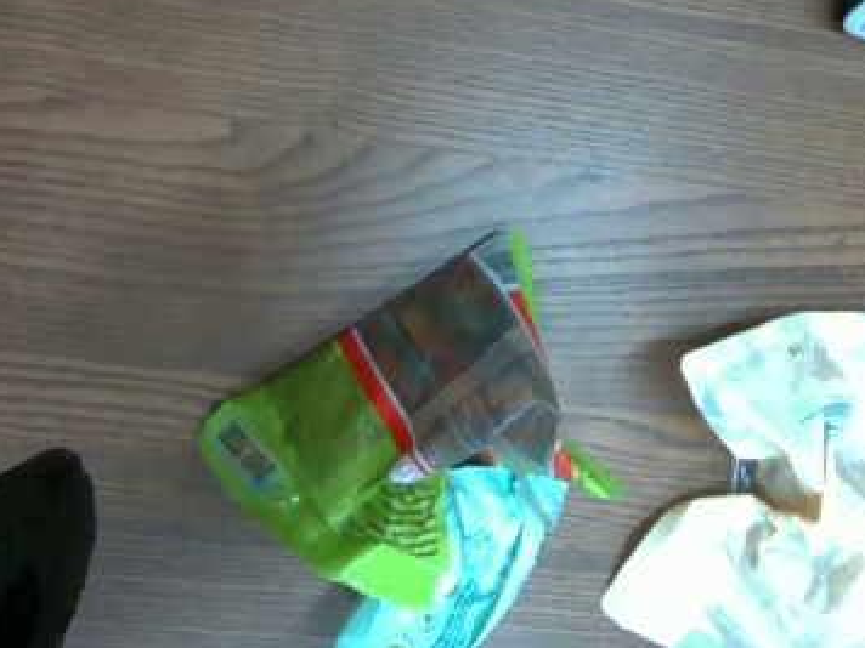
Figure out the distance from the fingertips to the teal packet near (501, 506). Looks like 263 mm.
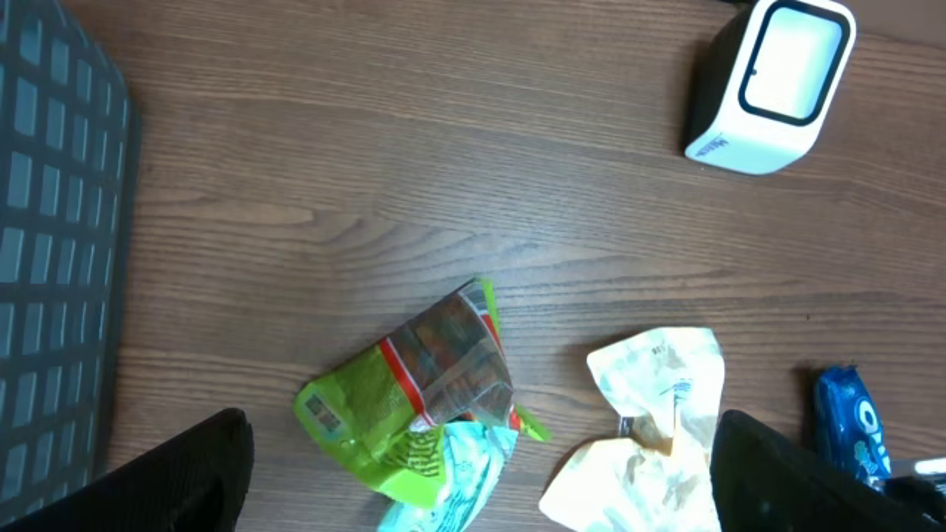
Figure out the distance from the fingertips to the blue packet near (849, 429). Looks like 446 mm.
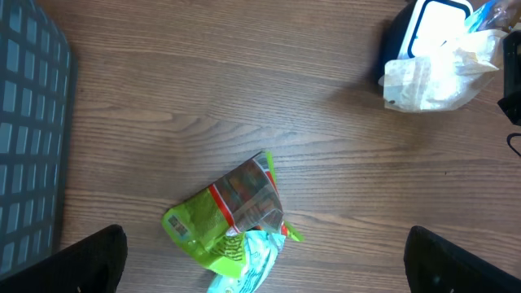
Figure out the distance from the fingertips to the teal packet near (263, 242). Looks like 262 mm.
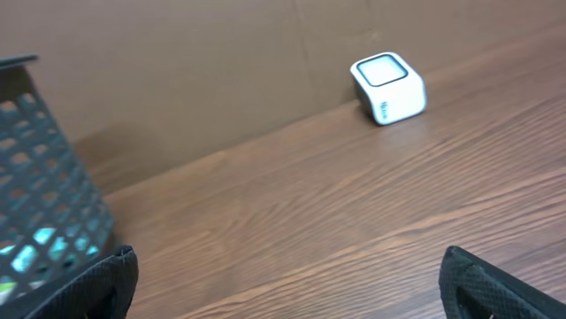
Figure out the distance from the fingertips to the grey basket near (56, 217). Looks like 318 mm.
